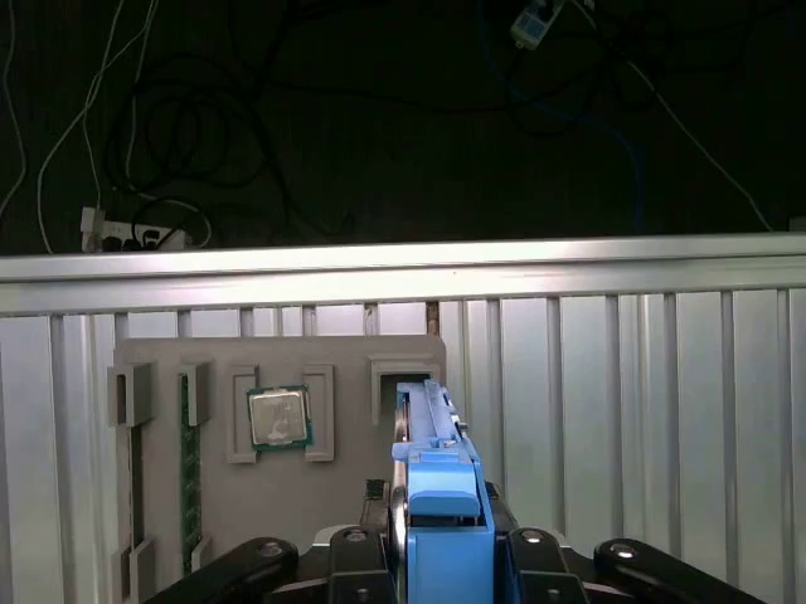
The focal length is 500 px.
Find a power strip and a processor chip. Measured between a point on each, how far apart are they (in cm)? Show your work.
Power strip: pixel (102, 235), depth ≈ 109.9 cm
Processor chip: pixel (278, 409), depth ≈ 30.0 cm
Difference in the image plane ≈ 63.4 cm
Depth difference = 109.9 - 30.0 = 79.9 cm
Distance = sqrt(difference in the image plane^2 + depth difference^2) = sqrt(63.4^2 + 79.9^2) = 102.0 cm
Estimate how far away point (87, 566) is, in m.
0.32
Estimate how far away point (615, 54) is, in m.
1.17
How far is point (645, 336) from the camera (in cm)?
33.2
